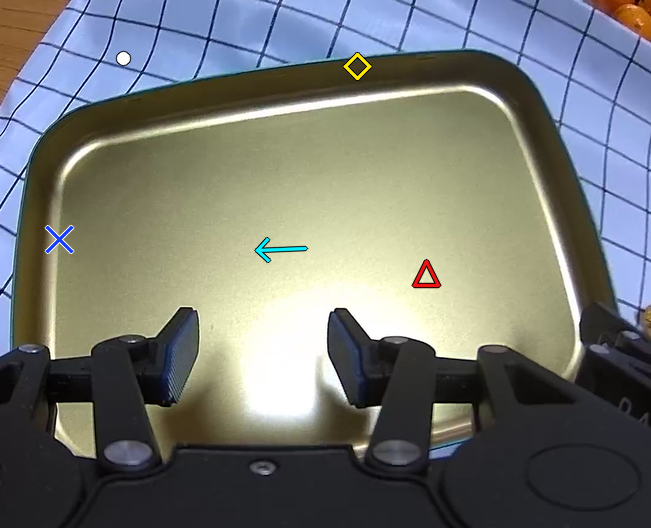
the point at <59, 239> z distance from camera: 0.24 metres
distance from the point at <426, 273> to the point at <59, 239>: 0.21 metres
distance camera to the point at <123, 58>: 0.28 metres
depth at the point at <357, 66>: 0.25 metres
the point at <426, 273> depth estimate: 0.25 metres
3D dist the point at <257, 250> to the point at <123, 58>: 0.18 metres
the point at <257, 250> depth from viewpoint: 0.24 metres
